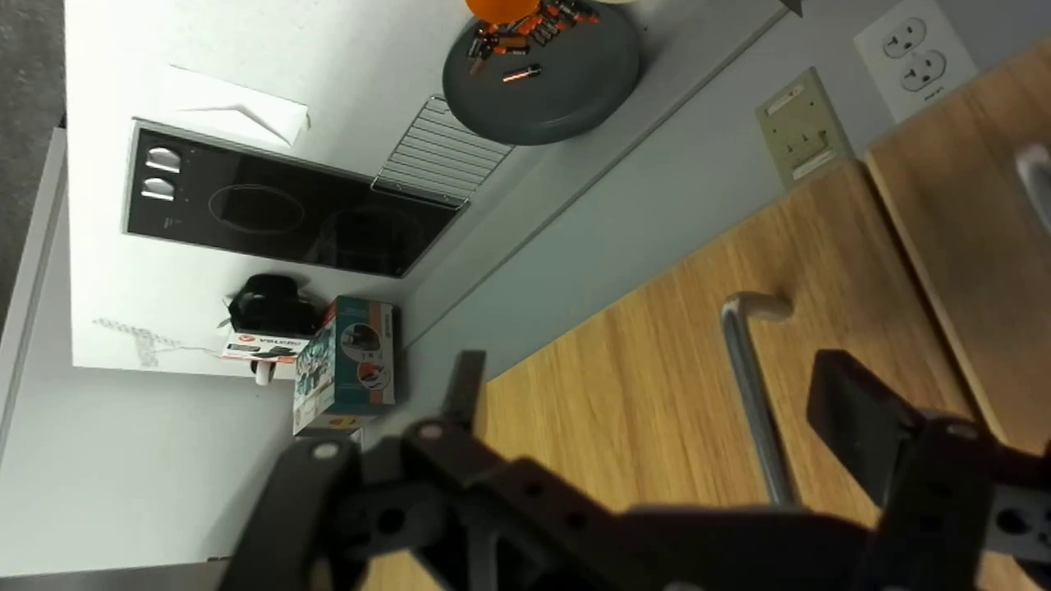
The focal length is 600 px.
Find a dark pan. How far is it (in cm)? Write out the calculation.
Location: (550, 81)
Opposite edges: (443, 92), (640, 63)
Size in pixels = sqrt((640 - 443)^2 + (92 - 63)^2) = 199 px
True size ≈ 25.9 cm
Depth = focal length * true size / size in pixels = 600 * 25.9 / 199 = 78.1 cm
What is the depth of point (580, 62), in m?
0.787
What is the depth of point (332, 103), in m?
0.810
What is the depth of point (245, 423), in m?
1.672
